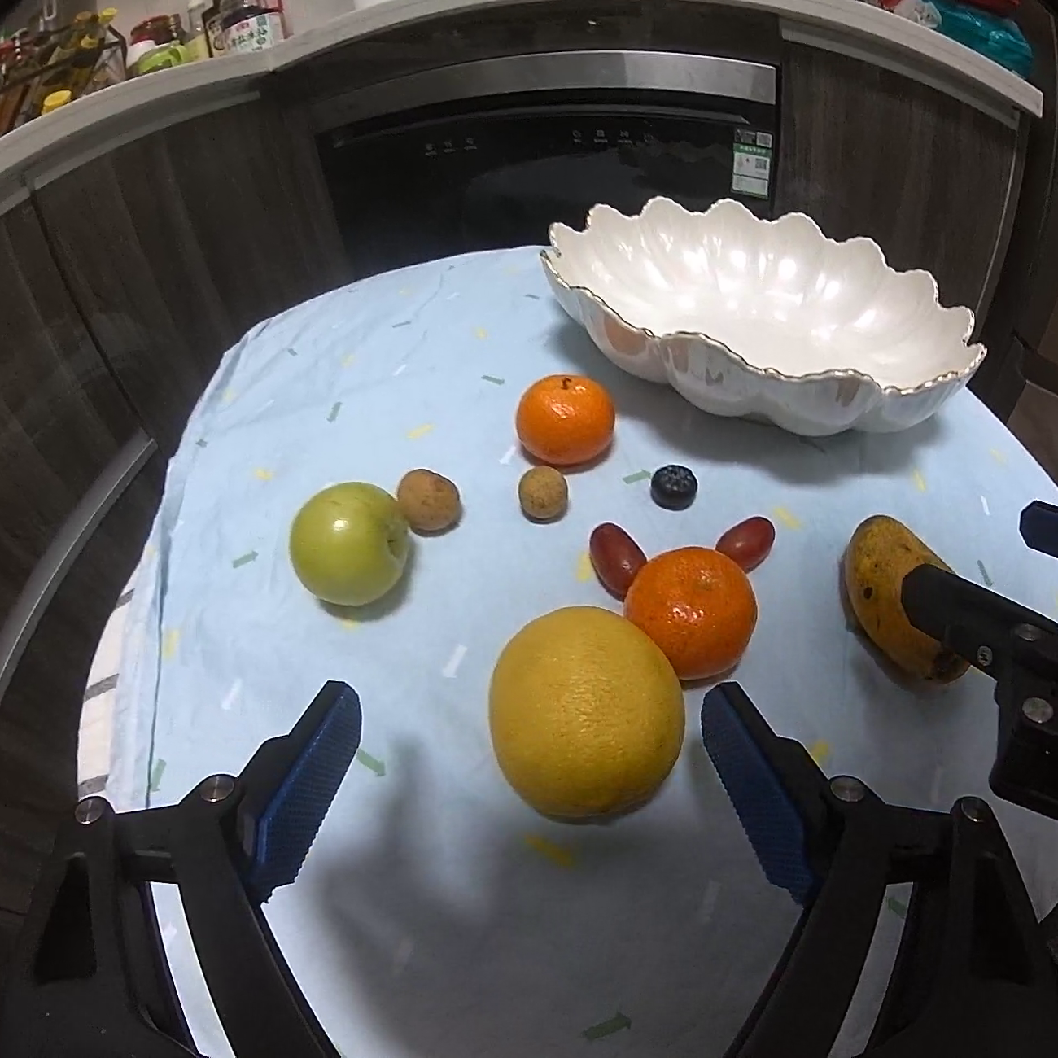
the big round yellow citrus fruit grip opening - 2.0 in
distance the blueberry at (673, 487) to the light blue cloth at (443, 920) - 7.4 in
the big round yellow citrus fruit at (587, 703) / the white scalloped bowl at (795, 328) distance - 12.8 in
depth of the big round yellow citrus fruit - 4.4 in
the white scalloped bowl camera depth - 11.8 in
